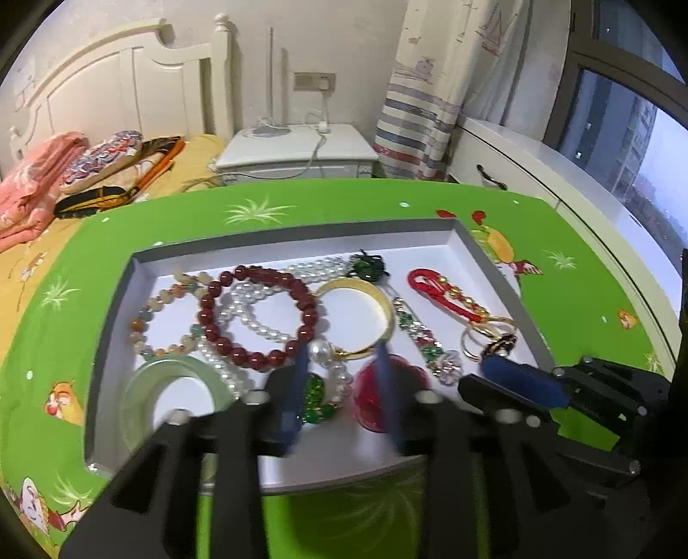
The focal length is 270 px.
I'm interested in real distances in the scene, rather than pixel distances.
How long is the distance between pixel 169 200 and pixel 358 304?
27.8cm

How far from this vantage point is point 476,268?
8.24 inches

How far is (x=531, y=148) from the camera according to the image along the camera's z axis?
0.47 m

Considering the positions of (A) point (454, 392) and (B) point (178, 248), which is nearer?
(A) point (454, 392)

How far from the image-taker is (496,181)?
0.52 meters

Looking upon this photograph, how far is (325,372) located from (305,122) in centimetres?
115.5

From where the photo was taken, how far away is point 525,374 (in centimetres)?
11.2

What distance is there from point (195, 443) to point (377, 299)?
0.492 ft

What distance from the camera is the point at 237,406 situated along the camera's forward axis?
73 mm

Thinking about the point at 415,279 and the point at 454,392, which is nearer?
the point at 454,392

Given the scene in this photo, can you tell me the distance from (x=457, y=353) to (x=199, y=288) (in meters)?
0.19

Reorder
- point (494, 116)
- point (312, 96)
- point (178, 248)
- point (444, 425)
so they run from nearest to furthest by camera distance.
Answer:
point (444, 425) < point (178, 248) < point (494, 116) < point (312, 96)

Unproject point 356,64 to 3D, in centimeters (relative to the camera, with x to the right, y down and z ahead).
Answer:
(5.7, -91.8, 83.6)

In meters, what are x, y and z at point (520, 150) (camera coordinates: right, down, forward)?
(0.387, -0.289, 0.428)

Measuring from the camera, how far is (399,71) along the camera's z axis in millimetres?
673

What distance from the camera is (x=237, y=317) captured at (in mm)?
174

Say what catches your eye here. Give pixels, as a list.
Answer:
- gold bangle (379,301)

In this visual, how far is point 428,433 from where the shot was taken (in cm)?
6.7
